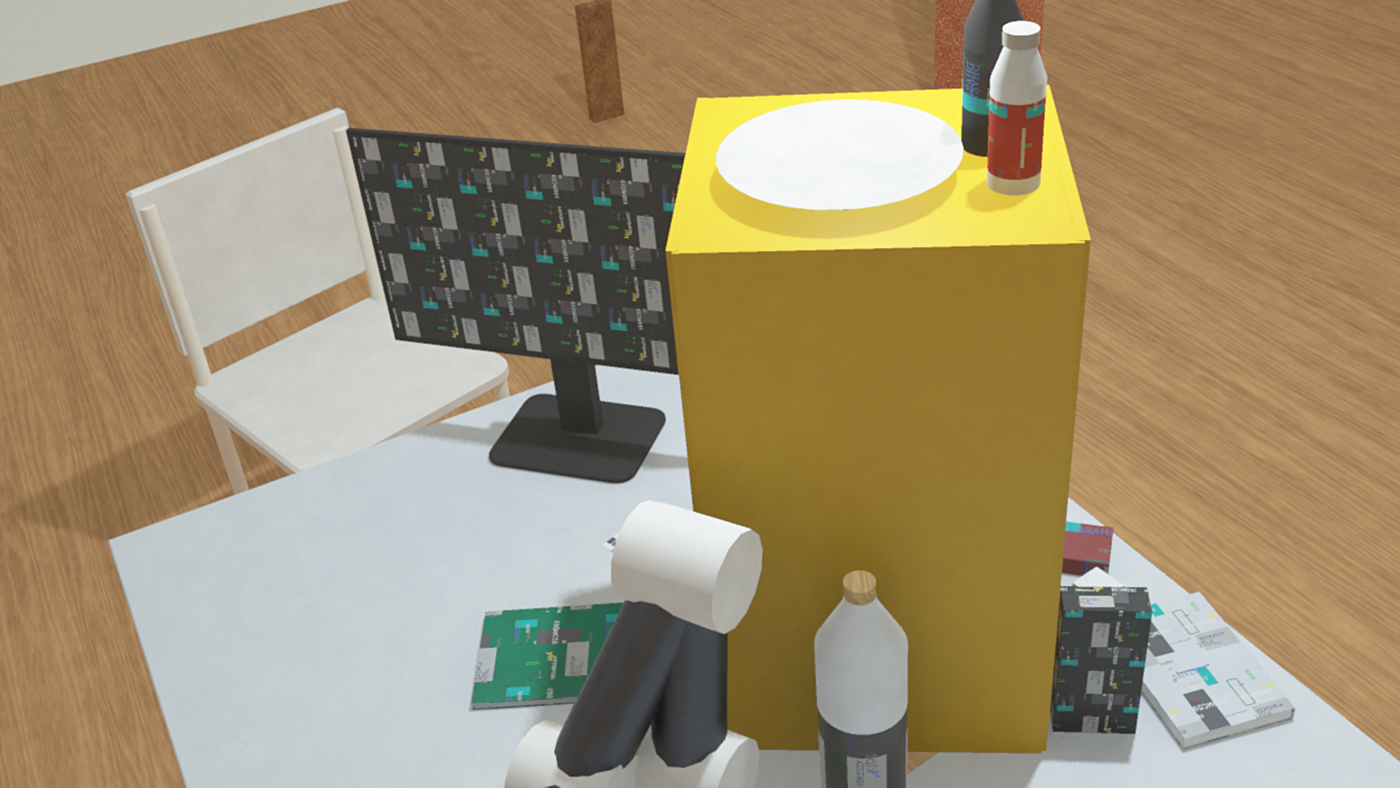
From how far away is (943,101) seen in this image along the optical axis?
1.435 m

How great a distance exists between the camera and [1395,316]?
334.0 cm

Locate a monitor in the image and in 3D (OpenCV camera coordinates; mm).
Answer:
(532, 276), at (-221, -155, 1922)

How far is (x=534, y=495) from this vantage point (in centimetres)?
197.5

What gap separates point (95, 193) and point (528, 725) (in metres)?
3.375

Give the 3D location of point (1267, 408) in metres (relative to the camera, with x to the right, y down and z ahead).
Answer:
(1.207, 0.031, 3.097)

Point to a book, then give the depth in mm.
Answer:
(1206, 676), 1593 mm

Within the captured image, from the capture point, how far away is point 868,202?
126.0 cm

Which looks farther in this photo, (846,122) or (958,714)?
(958,714)

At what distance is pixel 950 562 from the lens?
4.601 feet

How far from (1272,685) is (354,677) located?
1.038m

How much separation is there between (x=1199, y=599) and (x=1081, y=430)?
1.422m

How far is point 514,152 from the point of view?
1818 millimetres

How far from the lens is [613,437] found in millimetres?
2052

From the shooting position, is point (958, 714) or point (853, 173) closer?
point (853, 173)

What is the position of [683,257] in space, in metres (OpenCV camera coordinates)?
(-0.014, -0.115, 1.231)

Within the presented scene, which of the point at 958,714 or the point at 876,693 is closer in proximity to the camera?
the point at 876,693

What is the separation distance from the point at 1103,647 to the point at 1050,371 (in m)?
0.374

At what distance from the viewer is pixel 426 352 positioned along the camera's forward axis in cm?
268.0
